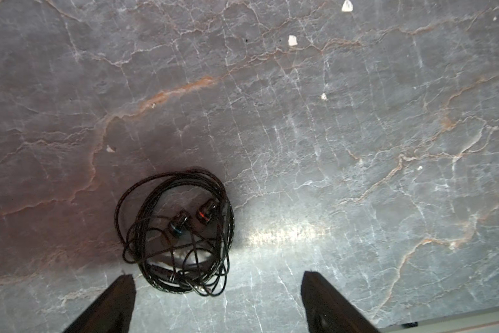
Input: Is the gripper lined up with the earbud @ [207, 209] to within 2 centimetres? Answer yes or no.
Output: Yes
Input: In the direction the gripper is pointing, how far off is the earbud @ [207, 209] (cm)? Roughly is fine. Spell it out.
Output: Six centimetres
